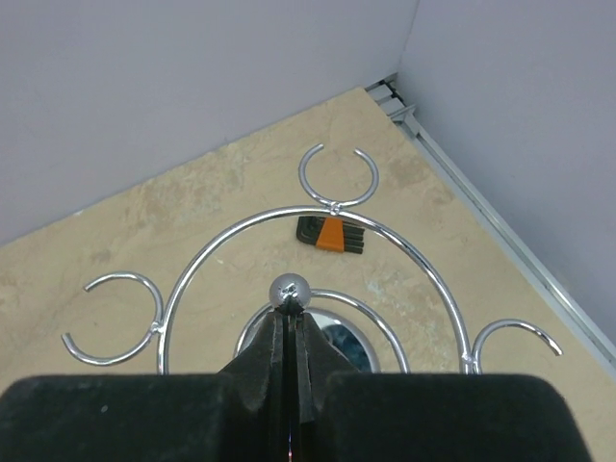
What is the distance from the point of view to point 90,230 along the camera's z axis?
0.479 meters

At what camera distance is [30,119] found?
37.2 centimetres

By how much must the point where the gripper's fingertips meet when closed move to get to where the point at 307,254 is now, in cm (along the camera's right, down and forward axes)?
(0.5, -0.1, 32.7)

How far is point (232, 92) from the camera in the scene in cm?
48.0

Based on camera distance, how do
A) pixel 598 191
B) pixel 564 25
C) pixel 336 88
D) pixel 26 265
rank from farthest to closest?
pixel 336 88, pixel 26 265, pixel 598 191, pixel 564 25

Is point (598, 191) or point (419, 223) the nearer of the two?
point (598, 191)

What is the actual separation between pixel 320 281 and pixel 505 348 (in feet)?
0.672

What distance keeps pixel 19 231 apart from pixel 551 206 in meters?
0.606

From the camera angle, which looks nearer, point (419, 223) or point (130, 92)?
point (130, 92)

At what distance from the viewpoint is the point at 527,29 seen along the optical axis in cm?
40.8

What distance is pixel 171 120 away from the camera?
462 millimetres

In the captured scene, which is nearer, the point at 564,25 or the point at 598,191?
the point at 564,25

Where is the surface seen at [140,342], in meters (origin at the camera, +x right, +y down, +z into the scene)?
(-0.174, 0.115, 0.423)

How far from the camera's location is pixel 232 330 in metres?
0.433

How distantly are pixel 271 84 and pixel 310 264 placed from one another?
22.0 cm

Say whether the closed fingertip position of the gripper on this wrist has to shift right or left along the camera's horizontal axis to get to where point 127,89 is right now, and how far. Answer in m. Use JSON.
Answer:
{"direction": "left", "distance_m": 0.170}

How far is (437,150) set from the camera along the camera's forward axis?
56.9cm

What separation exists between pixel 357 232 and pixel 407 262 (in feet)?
0.215

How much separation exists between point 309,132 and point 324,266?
189mm

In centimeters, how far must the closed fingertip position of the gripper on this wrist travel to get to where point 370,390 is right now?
11.5

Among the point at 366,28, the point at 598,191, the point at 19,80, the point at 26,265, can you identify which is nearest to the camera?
the point at 19,80

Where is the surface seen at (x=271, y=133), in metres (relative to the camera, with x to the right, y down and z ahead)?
(-0.048, -0.128, 0.549)

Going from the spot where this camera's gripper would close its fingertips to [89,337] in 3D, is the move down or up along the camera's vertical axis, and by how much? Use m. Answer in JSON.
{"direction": "down", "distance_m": 0.083}

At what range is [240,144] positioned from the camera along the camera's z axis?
54.0 centimetres

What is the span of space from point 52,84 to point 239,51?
7.14 inches

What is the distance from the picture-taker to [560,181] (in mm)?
452

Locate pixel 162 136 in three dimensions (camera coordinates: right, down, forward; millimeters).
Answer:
(-167, -108, 472)
